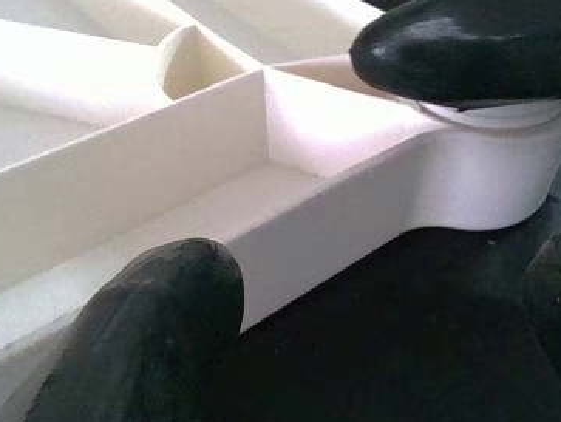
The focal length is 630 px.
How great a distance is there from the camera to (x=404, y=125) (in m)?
0.147

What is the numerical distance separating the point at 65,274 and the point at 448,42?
9.3cm

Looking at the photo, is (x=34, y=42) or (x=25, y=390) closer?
(x=25, y=390)

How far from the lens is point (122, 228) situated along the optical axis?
14.8 centimetres

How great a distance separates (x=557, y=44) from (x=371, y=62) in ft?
0.118

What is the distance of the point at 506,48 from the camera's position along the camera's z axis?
0.115 metres

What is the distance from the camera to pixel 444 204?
0.164 m

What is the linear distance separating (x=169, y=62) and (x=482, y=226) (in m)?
0.095

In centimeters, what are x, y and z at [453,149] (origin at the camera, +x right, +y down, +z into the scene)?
(4.1, -1.5, 14.9)

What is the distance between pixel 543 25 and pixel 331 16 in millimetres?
88

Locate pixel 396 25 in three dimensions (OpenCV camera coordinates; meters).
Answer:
(0.023, -0.037, 0.125)

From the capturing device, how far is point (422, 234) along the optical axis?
175 mm

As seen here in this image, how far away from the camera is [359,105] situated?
0.146 meters

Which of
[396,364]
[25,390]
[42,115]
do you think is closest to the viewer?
[25,390]

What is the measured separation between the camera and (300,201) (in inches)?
5.06

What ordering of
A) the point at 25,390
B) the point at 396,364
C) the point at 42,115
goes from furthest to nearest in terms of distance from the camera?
the point at 42,115 → the point at 396,364 → the point at 25,390

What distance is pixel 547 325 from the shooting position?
0.088 metres

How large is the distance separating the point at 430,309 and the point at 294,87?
0.063 m

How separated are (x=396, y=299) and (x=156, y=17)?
114 millimetres

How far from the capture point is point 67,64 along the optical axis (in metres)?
0.182

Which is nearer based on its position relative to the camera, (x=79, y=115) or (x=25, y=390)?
(x=25, y=390)

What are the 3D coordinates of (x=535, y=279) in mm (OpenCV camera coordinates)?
(40, 11, 97)
